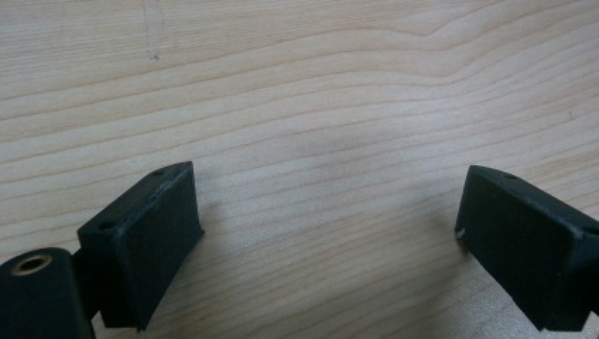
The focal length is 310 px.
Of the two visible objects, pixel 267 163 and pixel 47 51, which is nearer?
pixel 267 163

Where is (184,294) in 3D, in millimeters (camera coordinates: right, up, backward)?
(-34, -37, -90)

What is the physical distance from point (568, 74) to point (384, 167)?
0.10 metres

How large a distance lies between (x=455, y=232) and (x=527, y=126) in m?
0.06

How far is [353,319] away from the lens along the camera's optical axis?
8.7 cm

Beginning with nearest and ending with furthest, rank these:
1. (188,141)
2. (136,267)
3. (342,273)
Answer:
(136,267) < (342,273) < (188,141)

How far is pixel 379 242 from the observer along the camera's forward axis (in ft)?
0.32

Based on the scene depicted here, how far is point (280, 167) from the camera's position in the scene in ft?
0.36

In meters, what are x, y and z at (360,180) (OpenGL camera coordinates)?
(0.021, -0.004, -0.106)

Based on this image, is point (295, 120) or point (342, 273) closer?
point (342, 273)

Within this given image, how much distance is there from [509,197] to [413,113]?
5.7cm

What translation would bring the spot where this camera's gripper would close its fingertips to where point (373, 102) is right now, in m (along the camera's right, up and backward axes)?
(0.020, 0.034, -0.008)

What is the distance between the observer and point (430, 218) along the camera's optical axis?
100 mm

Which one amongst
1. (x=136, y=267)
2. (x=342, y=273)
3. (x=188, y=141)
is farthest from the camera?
(x=188, y=141)

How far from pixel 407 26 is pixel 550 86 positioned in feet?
0.21

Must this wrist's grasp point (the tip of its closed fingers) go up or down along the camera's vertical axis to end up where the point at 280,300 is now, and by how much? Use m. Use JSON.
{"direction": "down", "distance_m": 0.031}

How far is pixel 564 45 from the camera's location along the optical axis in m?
0.14

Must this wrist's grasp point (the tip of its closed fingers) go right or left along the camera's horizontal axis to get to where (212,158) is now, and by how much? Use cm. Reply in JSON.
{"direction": "left", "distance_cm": 4.1}

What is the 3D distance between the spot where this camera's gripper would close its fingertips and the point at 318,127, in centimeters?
2.4

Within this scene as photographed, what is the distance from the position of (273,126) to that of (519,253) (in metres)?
0.08

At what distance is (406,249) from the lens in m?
0.10

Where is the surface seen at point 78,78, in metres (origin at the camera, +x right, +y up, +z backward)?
(-0.092, 0.038, -0.126)

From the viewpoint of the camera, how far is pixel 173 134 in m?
0.11

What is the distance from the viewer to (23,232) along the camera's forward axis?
9.8 centimetres

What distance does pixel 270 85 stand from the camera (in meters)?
0.12

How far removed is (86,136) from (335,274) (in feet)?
0.34
